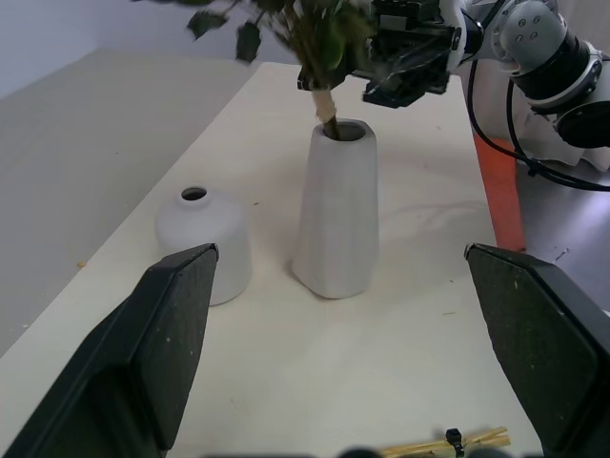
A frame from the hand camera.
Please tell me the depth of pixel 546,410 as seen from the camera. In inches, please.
2.7 in.
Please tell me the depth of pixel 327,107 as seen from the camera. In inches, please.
9.2 in.
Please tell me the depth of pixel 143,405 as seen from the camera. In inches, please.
2.4 in.
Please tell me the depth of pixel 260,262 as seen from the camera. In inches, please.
13.7 in.
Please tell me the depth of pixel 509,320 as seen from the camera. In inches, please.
3.2 in.
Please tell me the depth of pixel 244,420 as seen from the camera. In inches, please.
9.7 in.
